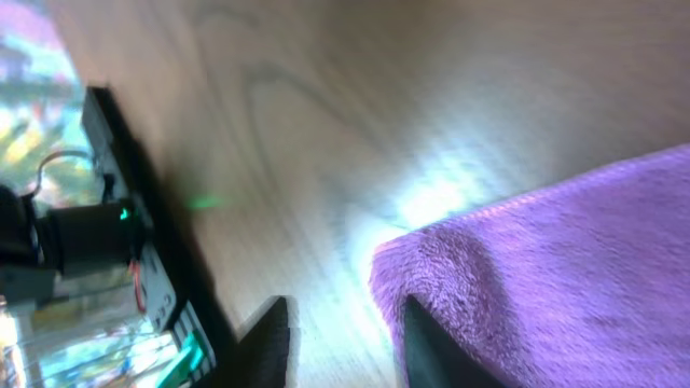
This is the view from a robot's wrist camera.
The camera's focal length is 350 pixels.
1. How much farther forward along the gripper's axis is the purple cloth at pixel (547, 275) than the fingertips? Use m. Return JSON.
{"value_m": 0.030}
2. Lateral offset, tool tip to the purple cloth at pixel (547, 275)? Use m. Return JSON. Positive means right.
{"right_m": 0.074}
